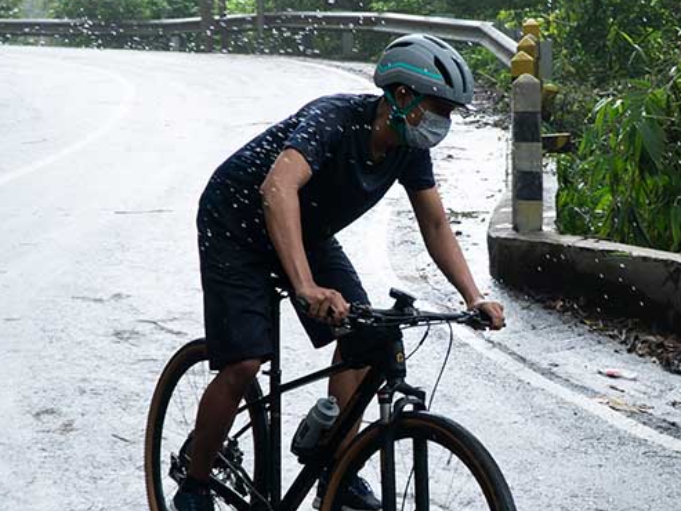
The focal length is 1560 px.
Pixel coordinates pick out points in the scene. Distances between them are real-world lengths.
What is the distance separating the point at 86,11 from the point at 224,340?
129ft

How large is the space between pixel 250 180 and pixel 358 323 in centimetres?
79

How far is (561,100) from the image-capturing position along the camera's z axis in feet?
53.5

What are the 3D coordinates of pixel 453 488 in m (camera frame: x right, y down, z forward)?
(0.31, 0.64, 4.31)

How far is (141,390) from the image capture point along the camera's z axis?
24.6 feet

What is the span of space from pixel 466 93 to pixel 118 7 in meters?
39.0

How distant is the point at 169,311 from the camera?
911 centimetres

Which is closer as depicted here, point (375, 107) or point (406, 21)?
point (375, 107)

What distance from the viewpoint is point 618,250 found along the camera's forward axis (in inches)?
350

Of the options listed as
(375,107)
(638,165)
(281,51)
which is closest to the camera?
(375,107)

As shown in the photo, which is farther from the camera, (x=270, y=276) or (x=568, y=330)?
(x=568, y=330)

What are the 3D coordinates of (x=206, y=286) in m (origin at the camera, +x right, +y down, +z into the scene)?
(-0.42, 0.10, 4.94)

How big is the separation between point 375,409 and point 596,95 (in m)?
8.89

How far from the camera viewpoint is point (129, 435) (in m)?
6.78

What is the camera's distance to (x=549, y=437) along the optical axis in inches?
269

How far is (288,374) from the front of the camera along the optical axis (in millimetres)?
7831

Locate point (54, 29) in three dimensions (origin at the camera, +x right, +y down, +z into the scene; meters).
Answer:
(-7.41, -5.85, 40.77)

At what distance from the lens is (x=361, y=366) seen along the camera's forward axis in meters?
4.60

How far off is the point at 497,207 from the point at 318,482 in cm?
625

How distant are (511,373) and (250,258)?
132 inches

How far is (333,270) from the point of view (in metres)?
5.04

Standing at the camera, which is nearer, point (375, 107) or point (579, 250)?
point (375, 107)

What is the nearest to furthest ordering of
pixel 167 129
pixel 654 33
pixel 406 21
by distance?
pixel 654 33 < pixel 167 129 < pixel 406 21
